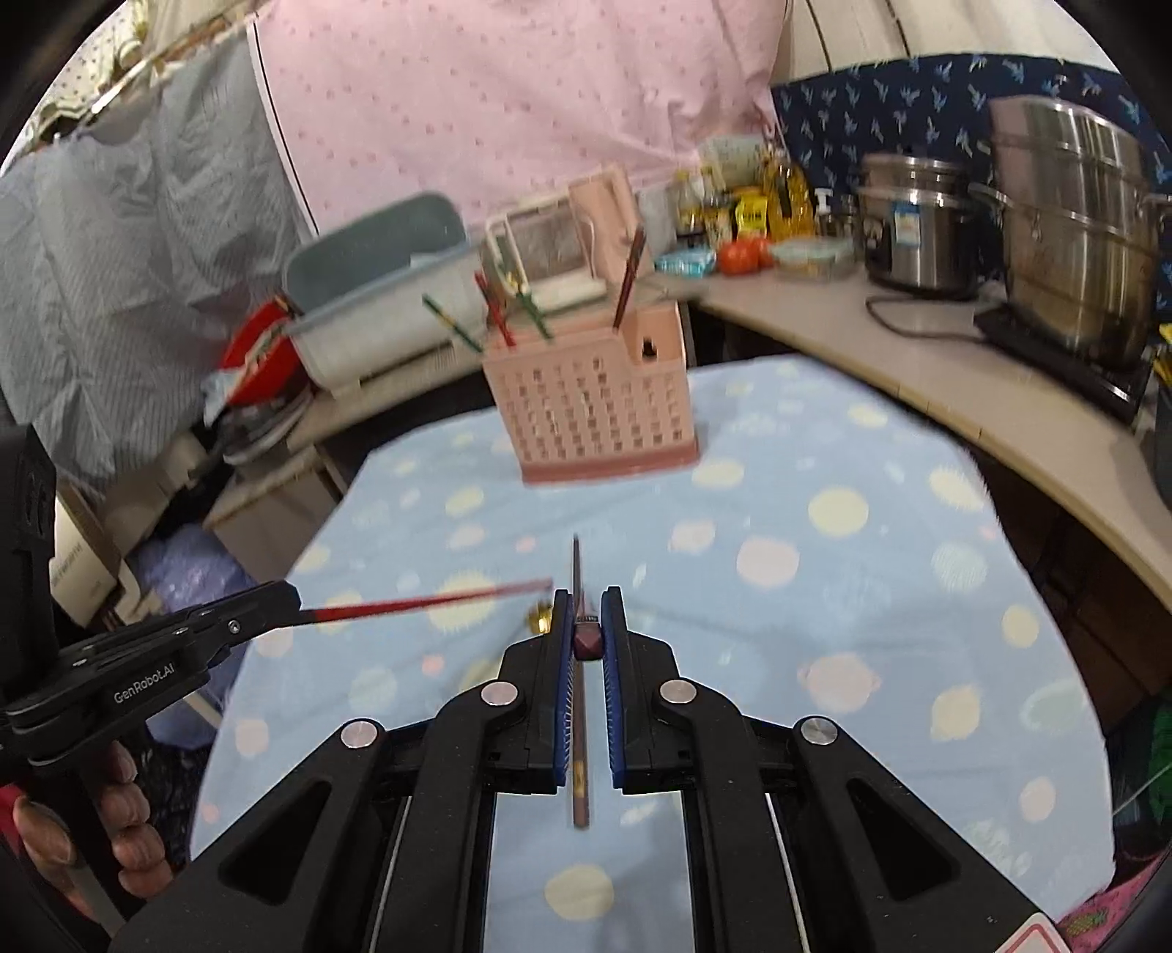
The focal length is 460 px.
[INFO] the pink slotted utensil holder @ (595,402) width estimate: 178mm.
[INFO] the pale blue spotted cloth @ (832,564) distance to camera: 292mm.
